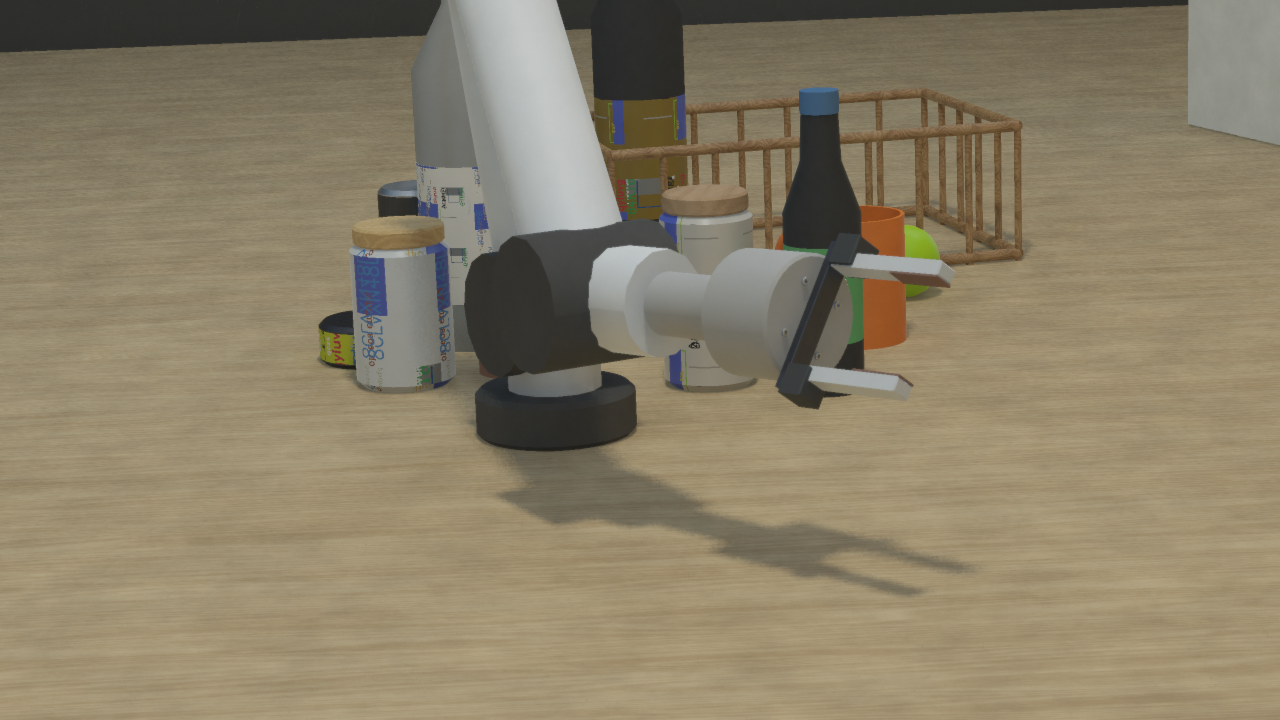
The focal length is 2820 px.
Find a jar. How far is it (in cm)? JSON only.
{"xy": [402, 304], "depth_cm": 219.2}
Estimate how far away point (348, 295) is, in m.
2.601
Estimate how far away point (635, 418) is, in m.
2.060
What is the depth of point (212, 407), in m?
2.190
